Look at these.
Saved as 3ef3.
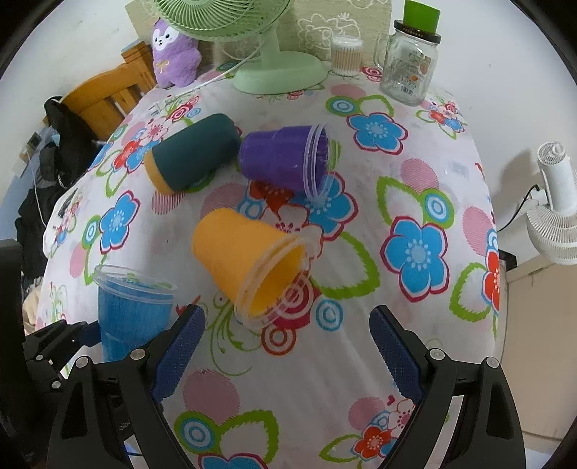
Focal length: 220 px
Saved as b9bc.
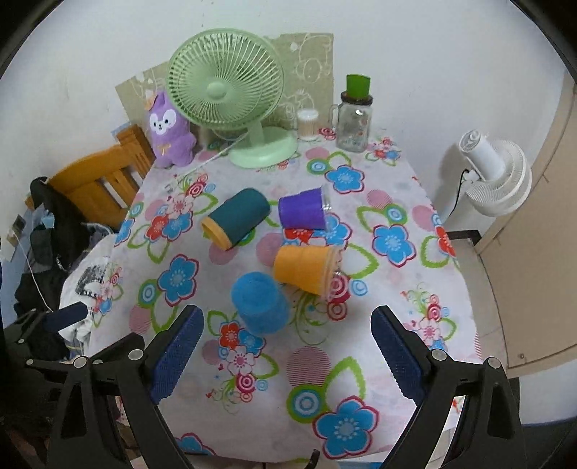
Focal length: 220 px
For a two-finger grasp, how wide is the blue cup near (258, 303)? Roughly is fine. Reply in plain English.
About 0.06 m, judging by the image.

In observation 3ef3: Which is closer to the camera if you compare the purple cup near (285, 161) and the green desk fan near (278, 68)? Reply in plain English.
The closer one is the purple cup.

